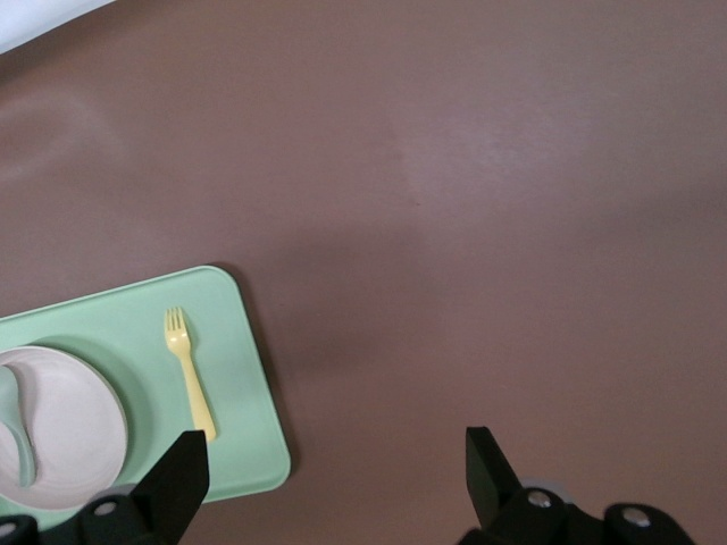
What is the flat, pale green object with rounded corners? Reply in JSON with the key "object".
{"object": "tray"}
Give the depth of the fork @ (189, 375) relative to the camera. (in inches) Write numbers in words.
Nineteen inches.
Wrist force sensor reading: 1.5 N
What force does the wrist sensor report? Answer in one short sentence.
The wrist force sensor reports 1.5 N.
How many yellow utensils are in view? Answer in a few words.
Just one
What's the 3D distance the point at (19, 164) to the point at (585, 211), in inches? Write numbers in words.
Twenty-four inches.
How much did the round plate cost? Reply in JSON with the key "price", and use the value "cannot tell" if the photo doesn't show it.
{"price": "cannot tell"}
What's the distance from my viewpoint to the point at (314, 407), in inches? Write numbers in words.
Nineteen inches.
